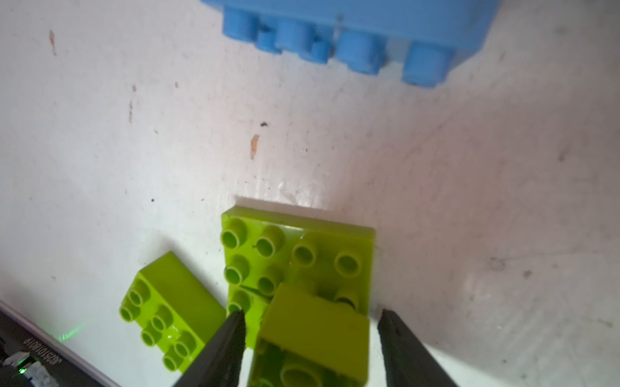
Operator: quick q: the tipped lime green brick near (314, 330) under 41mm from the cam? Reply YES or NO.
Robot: NO.
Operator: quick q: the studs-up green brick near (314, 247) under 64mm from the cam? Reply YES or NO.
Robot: NO.
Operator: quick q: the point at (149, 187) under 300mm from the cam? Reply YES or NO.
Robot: YES.
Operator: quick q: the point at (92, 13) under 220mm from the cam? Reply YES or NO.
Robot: YES.
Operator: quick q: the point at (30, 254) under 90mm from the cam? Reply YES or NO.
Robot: NO.
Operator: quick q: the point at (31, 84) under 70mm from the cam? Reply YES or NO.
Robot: NO.
